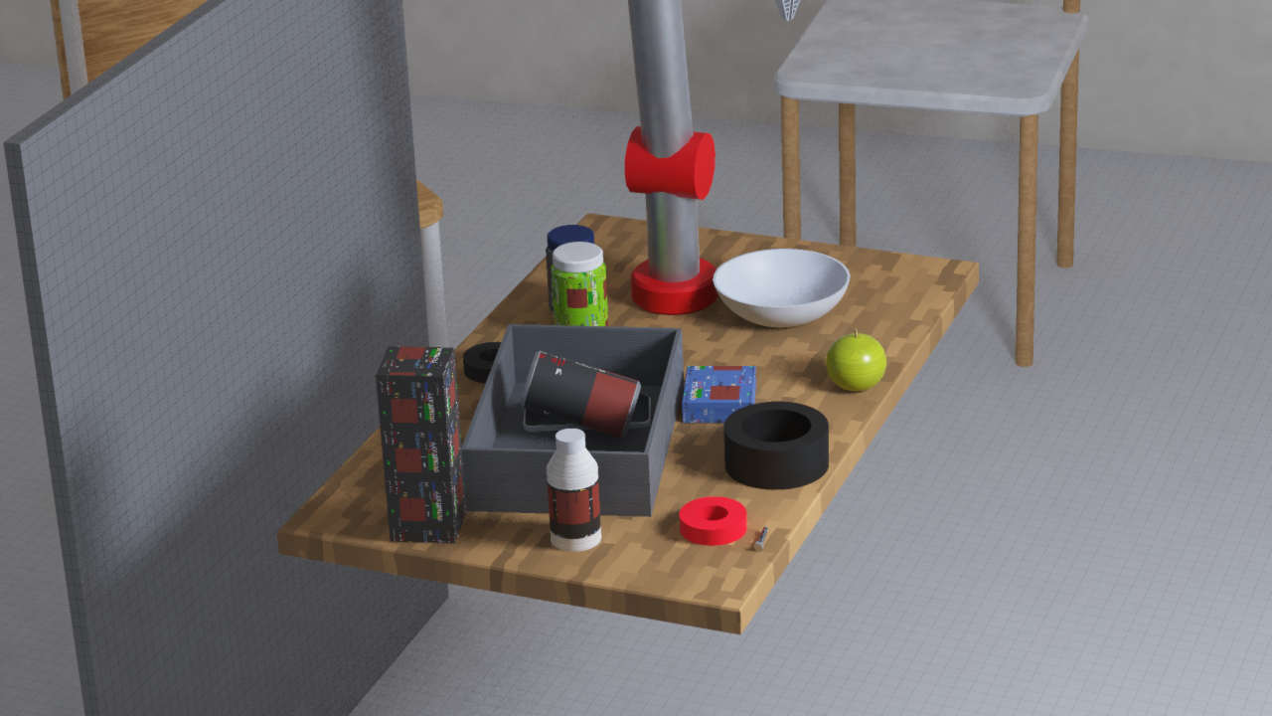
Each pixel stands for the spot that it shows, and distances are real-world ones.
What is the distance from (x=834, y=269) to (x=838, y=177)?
193.9 cm

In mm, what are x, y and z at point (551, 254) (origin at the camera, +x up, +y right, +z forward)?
(124, -101, 3663)

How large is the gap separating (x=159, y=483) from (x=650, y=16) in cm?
77.5

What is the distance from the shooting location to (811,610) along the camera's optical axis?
428.1 cm

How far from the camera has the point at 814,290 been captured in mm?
3709

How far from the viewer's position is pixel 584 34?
589.4cm

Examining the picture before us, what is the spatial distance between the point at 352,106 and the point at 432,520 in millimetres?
816

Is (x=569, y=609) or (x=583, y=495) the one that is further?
(x=569, y=609)

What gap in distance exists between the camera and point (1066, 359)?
16.183 feet

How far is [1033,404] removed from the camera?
480.0 centimetres

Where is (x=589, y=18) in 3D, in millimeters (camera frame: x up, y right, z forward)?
(648, -88, 5876)

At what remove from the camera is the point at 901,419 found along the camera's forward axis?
4773 mm

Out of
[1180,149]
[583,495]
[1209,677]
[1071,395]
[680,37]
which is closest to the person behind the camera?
[583,495]

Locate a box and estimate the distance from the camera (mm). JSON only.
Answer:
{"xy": [716, 392], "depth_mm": 3448}

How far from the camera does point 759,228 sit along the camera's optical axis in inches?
213.91

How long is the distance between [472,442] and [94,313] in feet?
1.436

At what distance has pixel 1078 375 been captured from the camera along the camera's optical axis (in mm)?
4882

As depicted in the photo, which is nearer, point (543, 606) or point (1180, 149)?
point (543, 606)
